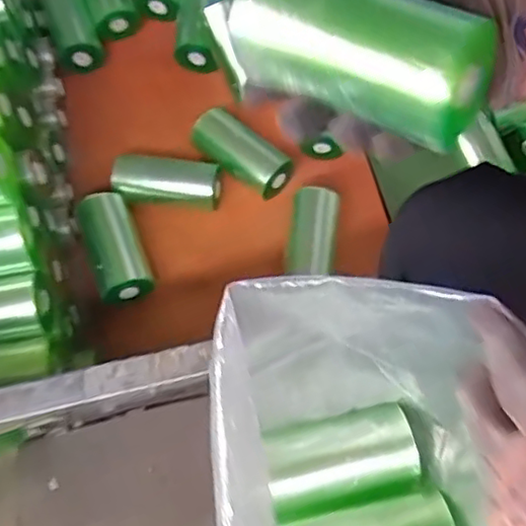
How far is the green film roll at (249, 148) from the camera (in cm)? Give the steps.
Endpoints: (197, 119), (285, 185)
Actual size: about 14.0 cm
Size in pixels = sqrt((285 - 197)^2 + (185 - 119)^2) = 110 px
Focal length: about 630 px
Depth = focal length * actual size / size in pixels = 630 * 14.0 / 110 = 80.2 cm
